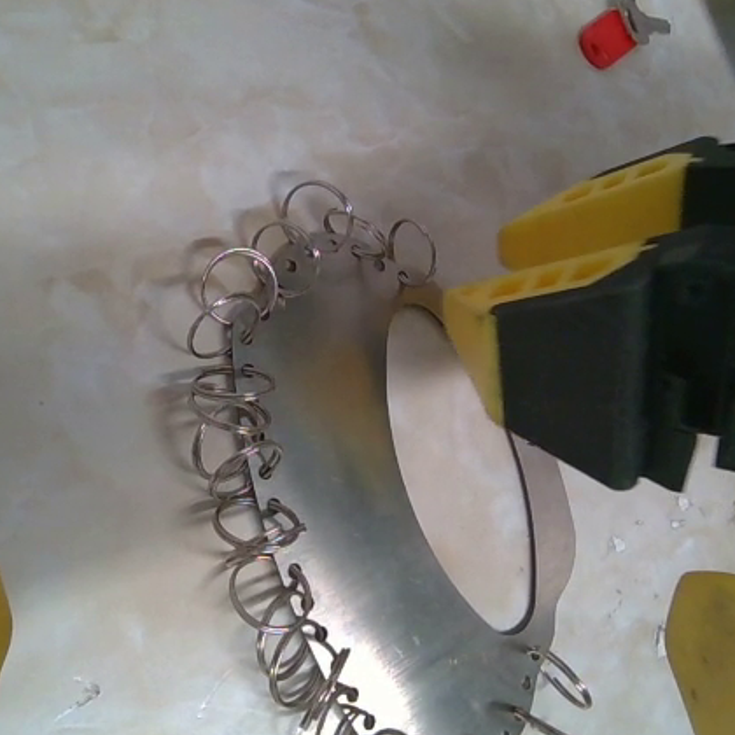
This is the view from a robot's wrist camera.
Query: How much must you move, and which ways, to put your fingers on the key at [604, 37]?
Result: right 13 centimeters; up 6 centimeters; forward 30 centimeters
